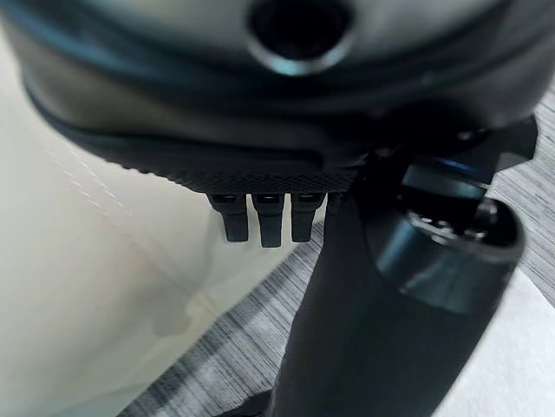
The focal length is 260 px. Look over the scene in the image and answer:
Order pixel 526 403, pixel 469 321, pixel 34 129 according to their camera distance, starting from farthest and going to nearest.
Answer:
pixel 526 403
pixel 34 129
pixel 469 321

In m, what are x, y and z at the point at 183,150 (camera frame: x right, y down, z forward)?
(-0.027, -0.017, 0.066)

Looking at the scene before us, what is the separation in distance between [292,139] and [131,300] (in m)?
0.21

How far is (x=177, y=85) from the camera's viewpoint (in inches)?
2.04

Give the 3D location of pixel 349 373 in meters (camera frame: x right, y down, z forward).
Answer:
(0.017, 0.044, 0.075)

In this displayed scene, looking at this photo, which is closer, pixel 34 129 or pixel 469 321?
pixel 469 321

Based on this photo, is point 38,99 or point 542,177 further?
point 542,177

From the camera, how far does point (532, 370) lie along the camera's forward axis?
0.52 m

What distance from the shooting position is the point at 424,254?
0.06 metres

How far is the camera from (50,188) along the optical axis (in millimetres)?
152

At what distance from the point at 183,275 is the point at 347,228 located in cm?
19.0

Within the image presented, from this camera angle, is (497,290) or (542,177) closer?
(497,290)

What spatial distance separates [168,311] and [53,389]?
3.60 inches

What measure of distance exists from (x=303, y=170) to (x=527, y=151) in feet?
0.18

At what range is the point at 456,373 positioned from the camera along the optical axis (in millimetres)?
76

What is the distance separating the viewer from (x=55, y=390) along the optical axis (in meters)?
0.19

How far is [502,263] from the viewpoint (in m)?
0.06

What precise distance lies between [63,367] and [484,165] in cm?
27.4

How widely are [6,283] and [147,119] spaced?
185 mm

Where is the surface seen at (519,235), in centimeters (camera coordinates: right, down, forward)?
(5.7, 0.4, 6.5)

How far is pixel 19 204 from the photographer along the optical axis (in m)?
0.14

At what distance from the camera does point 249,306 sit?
560mm

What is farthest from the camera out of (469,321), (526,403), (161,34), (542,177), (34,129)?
(542,177)
